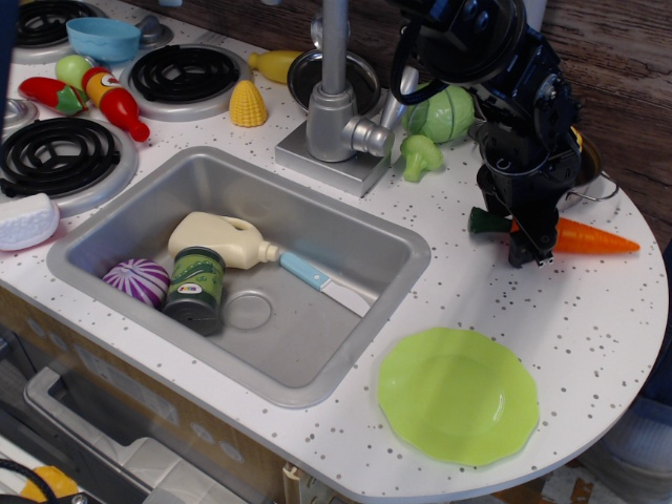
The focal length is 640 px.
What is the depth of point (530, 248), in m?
0.441
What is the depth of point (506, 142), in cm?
38.7
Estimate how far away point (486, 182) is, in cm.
47.1
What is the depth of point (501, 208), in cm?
50.6
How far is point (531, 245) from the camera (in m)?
0.437
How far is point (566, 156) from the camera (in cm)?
40.0
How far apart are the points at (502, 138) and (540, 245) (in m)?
0.079
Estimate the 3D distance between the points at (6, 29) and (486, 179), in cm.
38.7
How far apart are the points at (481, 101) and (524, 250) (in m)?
0.119
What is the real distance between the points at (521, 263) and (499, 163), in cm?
9.1
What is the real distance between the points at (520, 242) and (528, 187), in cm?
4.1
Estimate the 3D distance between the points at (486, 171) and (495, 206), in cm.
4.0
